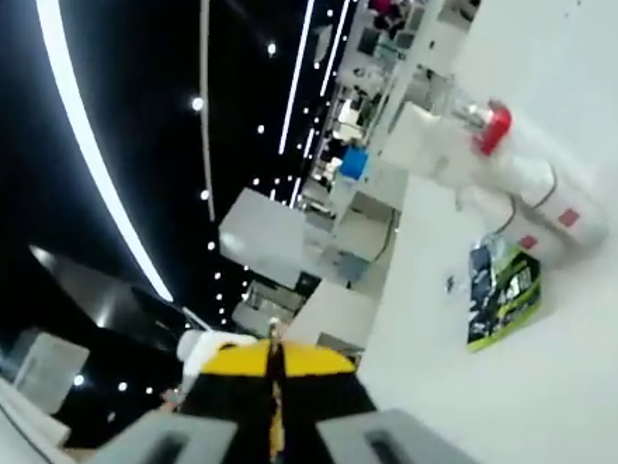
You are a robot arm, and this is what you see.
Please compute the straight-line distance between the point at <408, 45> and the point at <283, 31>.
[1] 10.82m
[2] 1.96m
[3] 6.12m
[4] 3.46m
[2]
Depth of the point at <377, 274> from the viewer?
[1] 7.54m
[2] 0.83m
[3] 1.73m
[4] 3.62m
[4]
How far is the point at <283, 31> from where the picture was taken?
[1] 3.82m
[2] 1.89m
[1]
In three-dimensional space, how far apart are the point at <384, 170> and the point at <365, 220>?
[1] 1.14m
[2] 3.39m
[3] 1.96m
[1]
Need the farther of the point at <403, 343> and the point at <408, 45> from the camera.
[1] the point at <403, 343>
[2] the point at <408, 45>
[2]
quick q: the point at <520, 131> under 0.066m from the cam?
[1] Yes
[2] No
[2]
